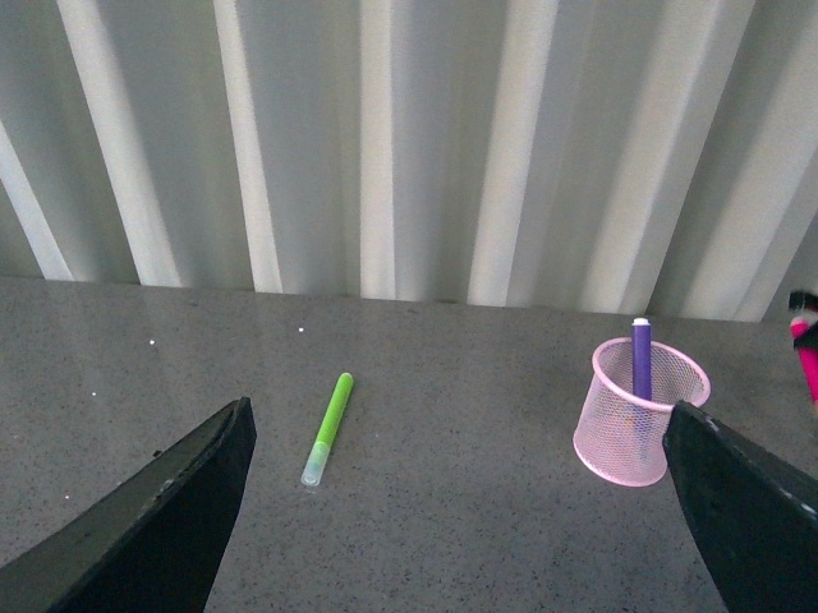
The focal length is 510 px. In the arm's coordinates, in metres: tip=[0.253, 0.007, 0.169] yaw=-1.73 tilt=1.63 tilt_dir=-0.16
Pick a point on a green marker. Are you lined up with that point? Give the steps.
Green marker: pixel (329, 428)
Where the gripper would land if lowered straight down: below the image
Gap right in the image ≈ -0.074 m
Gap up in the image ≈ 0.288 m
Image right, in the arm's axes = (cos(yaw), sin(yaw)) = (cos(-1.73), sin(-1.73)) = (-0.159, -0.987)
Image up, in the arm's axes = (-sin(yaw), cos(yaw)) = (0.987, -0.159)
Move = gap right × image right + gap up × image up = -0.074 × (-0.159, -0.987) + 0.288 × (0.987, -0.159) = (0.296, 0.027) m
Goal = tip + move = (0.253, 0.007) + (0.296, 0.027) = (0.549, 0.034) m
Length of the move = √(0.296² + 0.027²) = 0.297 m
Lined up (within 0.02 m)? 0.297 ≥ 0.02, so no
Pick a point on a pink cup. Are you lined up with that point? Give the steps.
Pink cup: pixel (633, 411)
Where the gripper would land if lowered straight down: below the image
Gap right in the image ≈ 0.169 m
Gap up in the image ≈ 0.233 m
Image right, in the arm's axes = (cos(yaw), sin(yaw)) = (cos(-1.73), sin(-1.73)) = (-0.159, -0.987)
Image up, in the arm's axes = (-sin(yaw), cos(yaw)) = (0.987, -0.159)
Move = gap right × image right + gap up × image up = 0.169 × (-0.159, -0.987) + 0.233 × (0.987, -0.159) = (0.203, -0.204) m
Goal = tip + move = (0.253, 0.007) + (0.203, -0.204) = (0.456, -0.197) m
Length of the move = √(0.203² + (-0.204)²) = 0.288 m
Lined up (within 0.02 m)? 0.288 ≥ 0.02, so no
